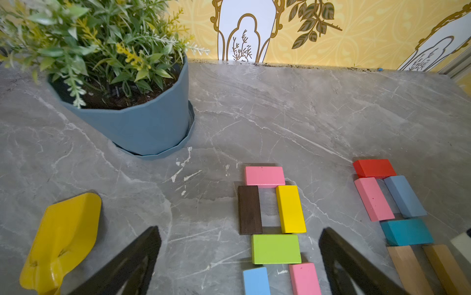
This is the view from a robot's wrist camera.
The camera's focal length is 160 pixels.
Please tell me how long the red block at (376, 168) is.
Answer:
6.5 cm.
Find the true width of the pink block at (378, 209).
Answer:
3.5 cm.
Nearer to camera: the pink block at (378, 209), or the yellow toy scoop at (66, 235)?
Answer:
The yellow toy scoop.
Edge to edge, how wide is the red block at (376, 168)?
Answer:
3.1 cm.
